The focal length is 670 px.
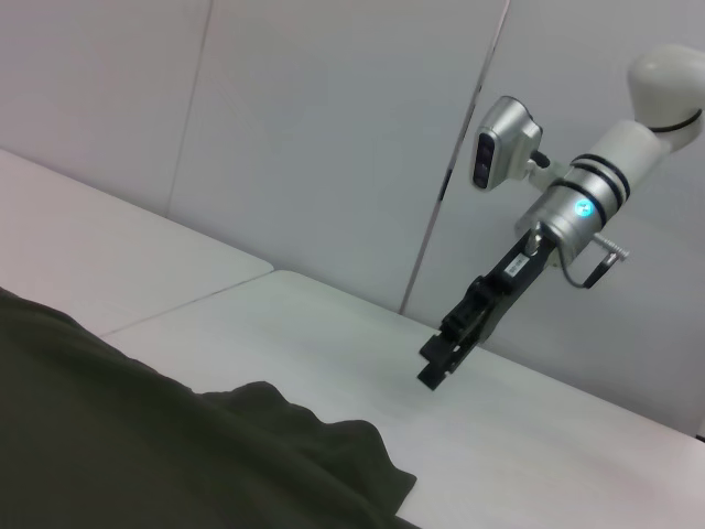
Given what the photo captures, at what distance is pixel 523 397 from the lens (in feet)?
2.334

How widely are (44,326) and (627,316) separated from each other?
61.0 centimetres

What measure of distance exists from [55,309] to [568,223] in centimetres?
43.9

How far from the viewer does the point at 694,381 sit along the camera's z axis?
2.515 feet

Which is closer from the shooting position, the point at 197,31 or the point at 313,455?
the point at 313,455

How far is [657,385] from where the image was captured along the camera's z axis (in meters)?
0.779

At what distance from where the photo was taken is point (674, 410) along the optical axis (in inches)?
30.65

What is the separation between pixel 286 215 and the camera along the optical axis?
2.921 feet

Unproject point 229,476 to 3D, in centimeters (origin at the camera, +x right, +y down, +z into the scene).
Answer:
(-7.4, 13.4, 43.4)

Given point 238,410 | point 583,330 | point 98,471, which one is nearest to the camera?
point 98,471

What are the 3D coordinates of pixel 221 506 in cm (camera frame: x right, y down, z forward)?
(-7.5, 14.5, 41.0)

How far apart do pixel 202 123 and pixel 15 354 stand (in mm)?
478

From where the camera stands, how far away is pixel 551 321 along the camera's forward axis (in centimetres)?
80.3

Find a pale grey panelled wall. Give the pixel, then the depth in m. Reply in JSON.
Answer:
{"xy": [329, 142], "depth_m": 0.853}

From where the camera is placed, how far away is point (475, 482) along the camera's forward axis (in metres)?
0.525

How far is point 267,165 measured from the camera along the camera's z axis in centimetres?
88.6

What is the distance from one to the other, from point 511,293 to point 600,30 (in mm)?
377
